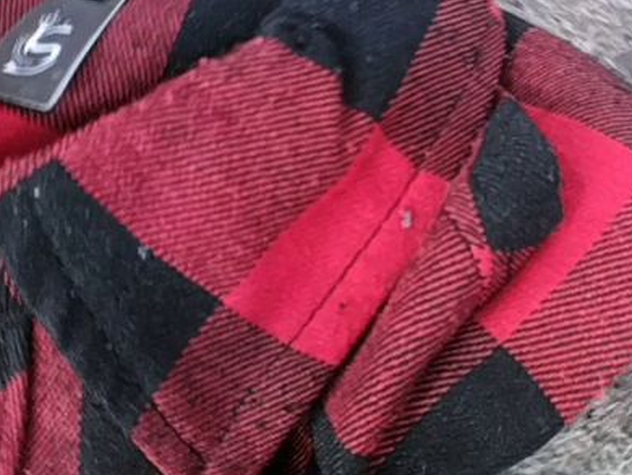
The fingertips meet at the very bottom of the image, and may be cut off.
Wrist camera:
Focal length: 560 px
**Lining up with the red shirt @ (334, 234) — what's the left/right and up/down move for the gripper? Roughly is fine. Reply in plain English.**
Needs 4 millimetres left and 42 millimetres up to point at the red shirt @ (334, 234).

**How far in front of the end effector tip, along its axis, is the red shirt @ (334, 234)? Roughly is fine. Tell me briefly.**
Around 14 millimetres forward.

